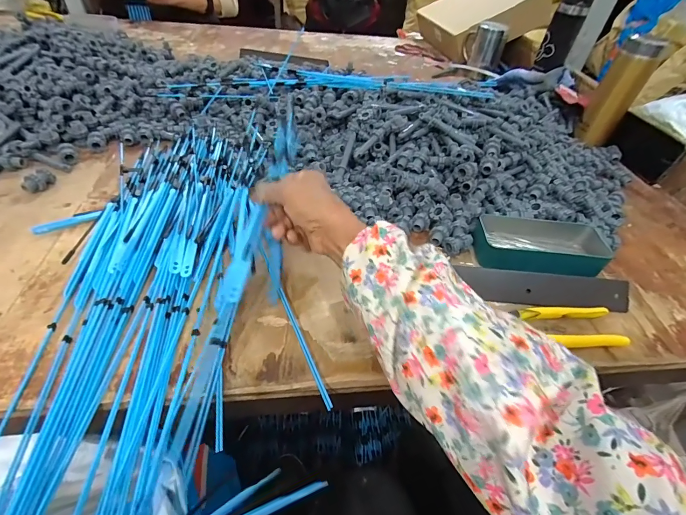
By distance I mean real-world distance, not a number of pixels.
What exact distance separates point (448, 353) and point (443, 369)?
1.3cm

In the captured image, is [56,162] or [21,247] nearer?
[21,247]

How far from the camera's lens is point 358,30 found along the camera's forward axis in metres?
1.873

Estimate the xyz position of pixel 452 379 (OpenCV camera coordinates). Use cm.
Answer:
(7.5, 8.3, 23.7)

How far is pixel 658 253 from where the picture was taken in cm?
48.0

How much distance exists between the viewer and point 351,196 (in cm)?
48.8

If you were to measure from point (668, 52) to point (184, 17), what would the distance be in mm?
2362

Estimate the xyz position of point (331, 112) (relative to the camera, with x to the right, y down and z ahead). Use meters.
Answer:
(-0.019, -0.241, 0.577)

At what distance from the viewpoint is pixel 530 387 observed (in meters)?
0.214

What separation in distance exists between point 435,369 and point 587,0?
2.942ft

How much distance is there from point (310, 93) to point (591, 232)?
1.604ft

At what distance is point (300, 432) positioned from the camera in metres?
0.920

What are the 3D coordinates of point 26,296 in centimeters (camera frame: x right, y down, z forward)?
(-32.6, 4.0, 35.7)

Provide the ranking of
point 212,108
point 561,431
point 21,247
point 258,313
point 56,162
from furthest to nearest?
point 212,108, point 56,162, point 21,247, point 258,313, point 561,431

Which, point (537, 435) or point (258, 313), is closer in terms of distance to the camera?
point (537, 435)

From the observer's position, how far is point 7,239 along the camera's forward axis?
407mm

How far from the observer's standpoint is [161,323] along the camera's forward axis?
1.092 feet

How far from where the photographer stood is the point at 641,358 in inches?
14.15

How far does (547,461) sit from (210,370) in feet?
0.857

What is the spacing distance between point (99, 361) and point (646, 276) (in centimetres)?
62.5

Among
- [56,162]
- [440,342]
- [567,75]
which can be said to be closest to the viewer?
[440,342]

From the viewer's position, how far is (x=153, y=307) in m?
0.336

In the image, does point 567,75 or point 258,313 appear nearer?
point 258,313
